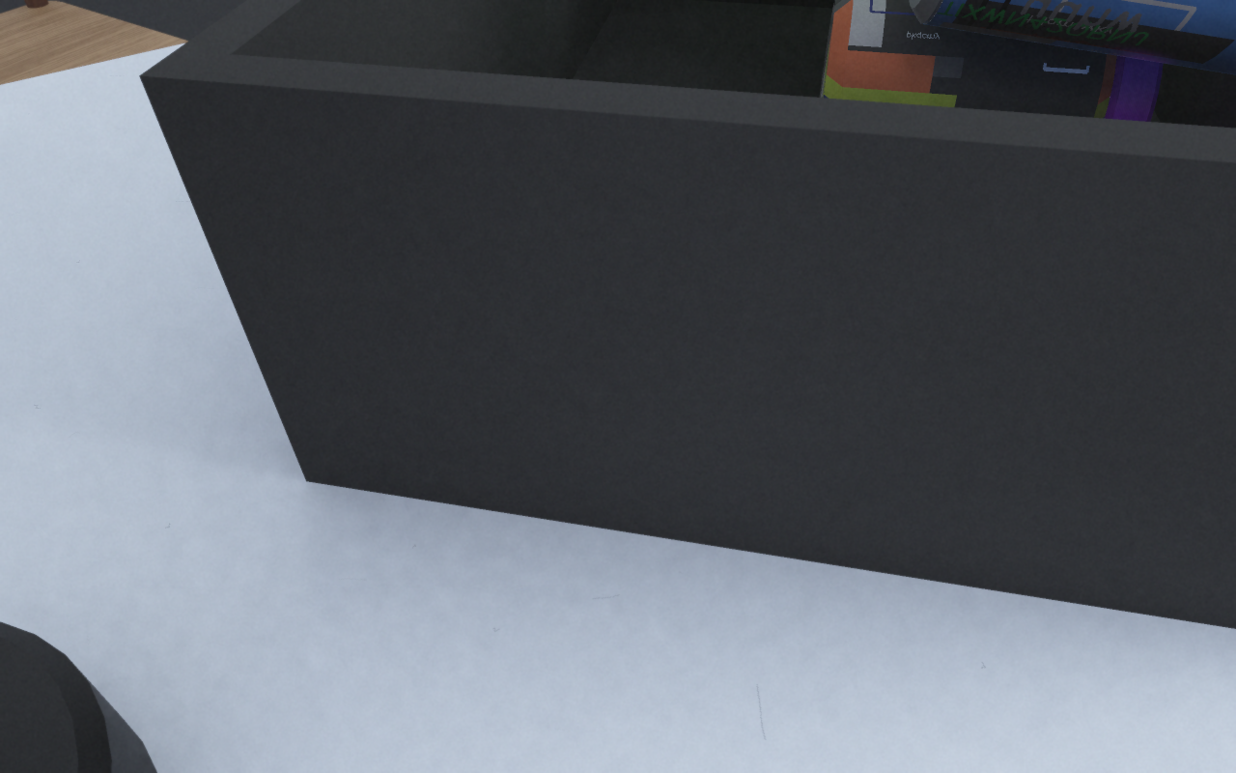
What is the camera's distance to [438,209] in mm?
172

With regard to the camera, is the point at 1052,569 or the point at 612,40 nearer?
the point at 1052,569

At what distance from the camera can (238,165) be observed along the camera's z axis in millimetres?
175

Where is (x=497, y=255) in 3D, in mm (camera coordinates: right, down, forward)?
(-25, -27, 177)

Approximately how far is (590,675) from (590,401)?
6.5cm

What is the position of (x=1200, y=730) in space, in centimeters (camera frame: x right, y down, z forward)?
(12.9, 7.6, 19.0)

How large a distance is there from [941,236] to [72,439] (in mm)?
252

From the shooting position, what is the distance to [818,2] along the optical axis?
1.630ft

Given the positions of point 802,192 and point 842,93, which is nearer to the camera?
point 802,192

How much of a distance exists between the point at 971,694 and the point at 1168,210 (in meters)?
0.115

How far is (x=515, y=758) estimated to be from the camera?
188 millimetres

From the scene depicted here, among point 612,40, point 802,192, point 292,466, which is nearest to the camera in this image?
point 802,192

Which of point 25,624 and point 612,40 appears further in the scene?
point 612,40

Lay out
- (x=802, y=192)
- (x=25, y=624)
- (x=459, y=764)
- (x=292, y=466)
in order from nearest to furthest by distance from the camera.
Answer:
1. (x=802, y=192)
2. (x=459, y=764)
3. (x=25, y=624)
4. (x=292, y=466)

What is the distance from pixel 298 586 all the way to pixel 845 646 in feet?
0.455

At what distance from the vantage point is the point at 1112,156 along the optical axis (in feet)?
0.450

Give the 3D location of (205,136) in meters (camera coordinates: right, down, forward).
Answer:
(-0.082, -0.050, 0.171)

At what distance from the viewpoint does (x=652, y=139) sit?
15.2 centimetres

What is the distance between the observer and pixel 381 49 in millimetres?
233

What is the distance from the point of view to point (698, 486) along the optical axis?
0.699ft

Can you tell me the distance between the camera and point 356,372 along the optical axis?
0.690 feet
